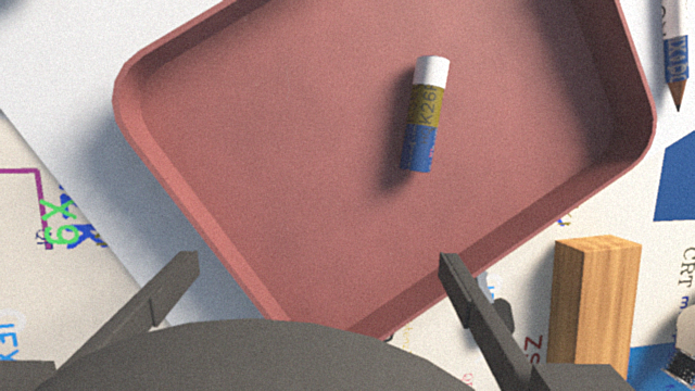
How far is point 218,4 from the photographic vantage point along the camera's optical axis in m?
0.129

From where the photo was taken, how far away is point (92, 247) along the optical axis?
0.159 meters

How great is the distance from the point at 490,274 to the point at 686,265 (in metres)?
0.136

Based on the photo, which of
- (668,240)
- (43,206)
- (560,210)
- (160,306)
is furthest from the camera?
(668,240)

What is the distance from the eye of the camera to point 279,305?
0.577ft

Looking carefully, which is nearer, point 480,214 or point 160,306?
point 160,306

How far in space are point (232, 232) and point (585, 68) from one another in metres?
0.193

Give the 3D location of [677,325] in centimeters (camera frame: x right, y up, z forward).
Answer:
(20.8, -8.2, 22.8)

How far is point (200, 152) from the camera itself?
15.7cm

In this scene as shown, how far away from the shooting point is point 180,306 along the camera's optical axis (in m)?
0.170

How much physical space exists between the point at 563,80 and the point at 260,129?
5.99 inches

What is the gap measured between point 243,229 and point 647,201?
22.9 centimetres

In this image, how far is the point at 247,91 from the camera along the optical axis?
0.511 feet

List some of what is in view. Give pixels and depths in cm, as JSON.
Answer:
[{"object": "tray", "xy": [328, 133], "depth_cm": 16.5}, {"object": "battery", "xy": [424, 113], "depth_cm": 15.8}, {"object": "block", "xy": [593, 301], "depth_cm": 19.2}]

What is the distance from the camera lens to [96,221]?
156 millimetres

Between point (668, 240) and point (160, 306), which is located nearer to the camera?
point (160, 306)

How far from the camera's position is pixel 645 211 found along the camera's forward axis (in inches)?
8.40

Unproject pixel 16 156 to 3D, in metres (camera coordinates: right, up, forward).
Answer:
(-0.135, 0.016, 0.148)
